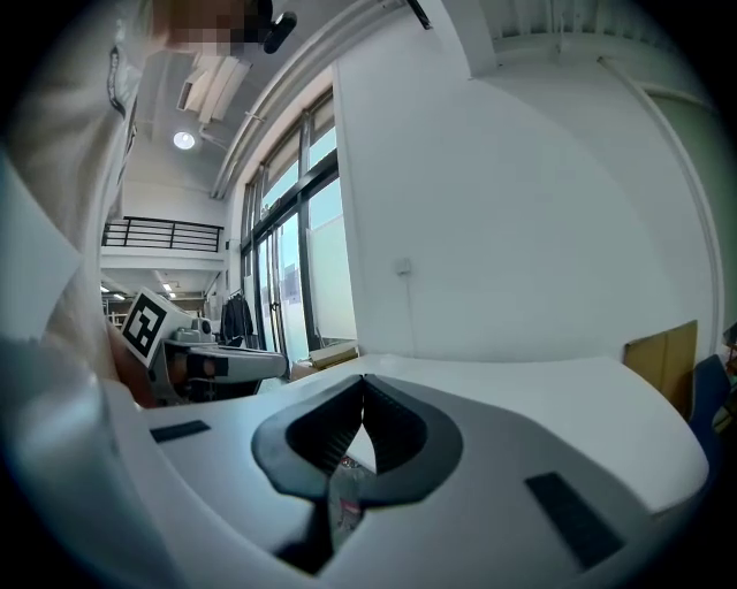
measured depth of the point at (514,224)	58 cm.
measured depth of the point at (274,214)	234 cm.
depth reading for the point at (397,211)	91 cm.
3D distance between the point at (514,224) and the point at (267,357)	91 cm.
distance camera to the point at (267,357)	16 cm.
the point at (230,388) z distance from camera	16 cm.
